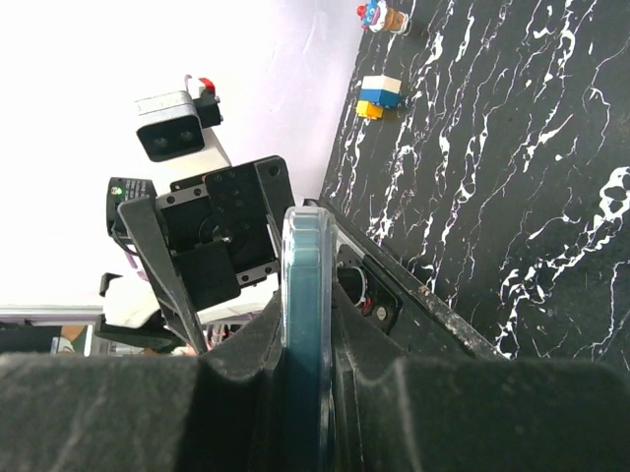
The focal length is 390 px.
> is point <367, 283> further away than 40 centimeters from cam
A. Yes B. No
A
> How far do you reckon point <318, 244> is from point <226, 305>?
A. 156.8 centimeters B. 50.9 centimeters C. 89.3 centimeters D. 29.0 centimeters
B
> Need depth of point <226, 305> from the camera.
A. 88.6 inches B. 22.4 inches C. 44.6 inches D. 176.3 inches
B
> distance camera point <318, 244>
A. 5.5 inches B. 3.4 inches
B
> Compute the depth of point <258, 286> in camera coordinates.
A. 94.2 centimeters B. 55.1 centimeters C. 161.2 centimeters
B
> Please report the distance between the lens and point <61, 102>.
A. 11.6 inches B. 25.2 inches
B
